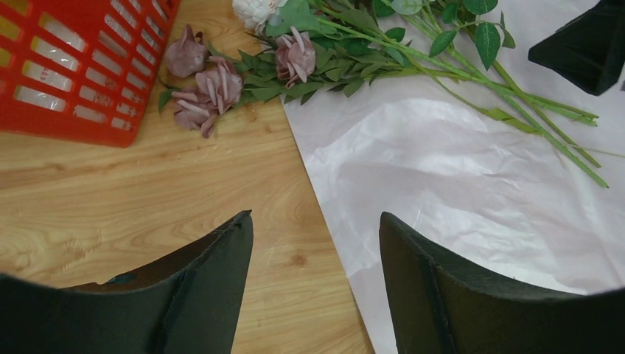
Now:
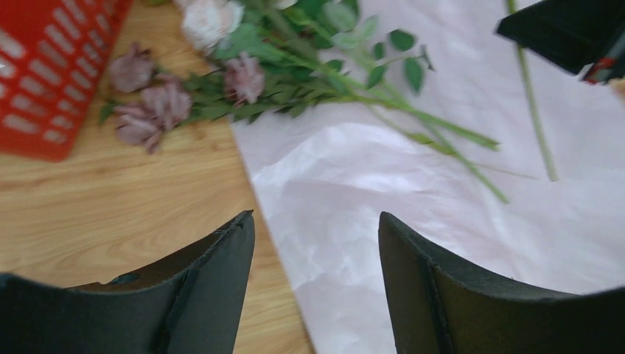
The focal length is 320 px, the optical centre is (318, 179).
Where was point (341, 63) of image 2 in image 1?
[403, 31]
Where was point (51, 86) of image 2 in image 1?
[113, 76]
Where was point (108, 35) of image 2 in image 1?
[164, 21]
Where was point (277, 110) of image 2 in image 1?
[331, 88]
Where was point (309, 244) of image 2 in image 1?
[365, 230]
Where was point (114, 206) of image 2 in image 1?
[176, 188]
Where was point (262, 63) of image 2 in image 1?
[314, 37]
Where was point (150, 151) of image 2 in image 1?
[206, 135]
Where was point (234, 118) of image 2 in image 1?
[286, 98]
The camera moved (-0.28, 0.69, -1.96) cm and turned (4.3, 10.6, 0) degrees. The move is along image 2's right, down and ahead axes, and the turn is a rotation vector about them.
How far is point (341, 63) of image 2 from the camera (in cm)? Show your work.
Match in image 1: (403, 31)
Lens distortion: small
Without the rotation = (403, 31) rotated by (-4.3, -10.6, 0) degrees = (340, 63)
Disparity in x = 340 - 341 = -1 px, too small to triangulate
Depth ≈ 39.3 cm
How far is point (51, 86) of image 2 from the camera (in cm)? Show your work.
Match in image 1: (113, 76)
Lens distortion: small
Without the rotation = (113, 76) rotated by (-4.3, -10.6, 0) degrees = (24, 88)
Disparity in x = 24 - 51 = -27 px
Pixels from centre = 24 - 318 = -294 px
Depth = (focal length * move right - pixels from centre * move ahead) / disparity = (320 * (-0.28) - (-294) * (-1.96)) / (-27) = (-89.6 - 576.24) / (-27) = -665.84 / (-27) = 24.7 cm
